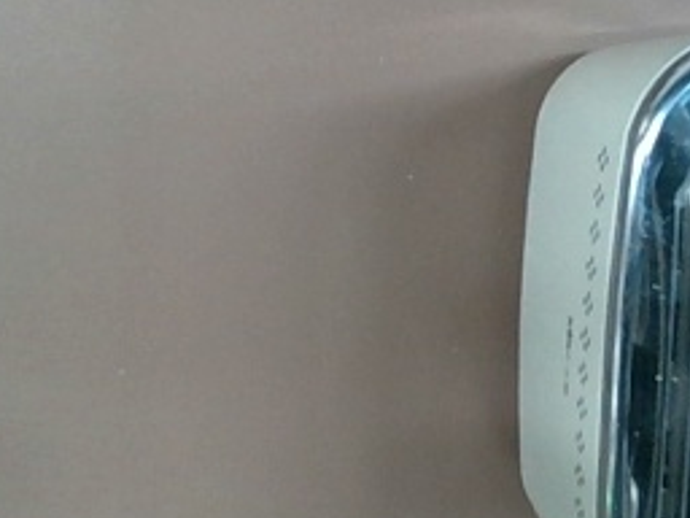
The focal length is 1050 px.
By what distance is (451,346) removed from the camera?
1.742ft

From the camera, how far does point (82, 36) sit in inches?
19.73

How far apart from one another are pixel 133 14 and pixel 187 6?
0.086 ft

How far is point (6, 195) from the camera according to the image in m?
0.513

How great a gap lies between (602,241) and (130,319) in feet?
0.845

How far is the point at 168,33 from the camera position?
0.502 m

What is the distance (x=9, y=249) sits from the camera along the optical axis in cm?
51.8

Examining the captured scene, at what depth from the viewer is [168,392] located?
532 millimetres

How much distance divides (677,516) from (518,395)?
173 millimetres

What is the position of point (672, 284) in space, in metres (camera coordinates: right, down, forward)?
(0.108, 0.008, 0.344)

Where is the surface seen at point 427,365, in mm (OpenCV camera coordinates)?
(42, 54, 532)

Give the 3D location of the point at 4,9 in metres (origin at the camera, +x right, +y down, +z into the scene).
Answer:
(-0.163, -0.119, 0.498)

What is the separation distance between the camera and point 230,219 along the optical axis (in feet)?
1.698

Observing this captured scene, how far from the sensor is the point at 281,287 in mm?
524

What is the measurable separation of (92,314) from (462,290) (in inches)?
7.30

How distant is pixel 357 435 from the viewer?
0.538 meters

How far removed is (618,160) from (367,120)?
18.6 cm

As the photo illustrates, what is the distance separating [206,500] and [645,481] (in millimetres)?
259
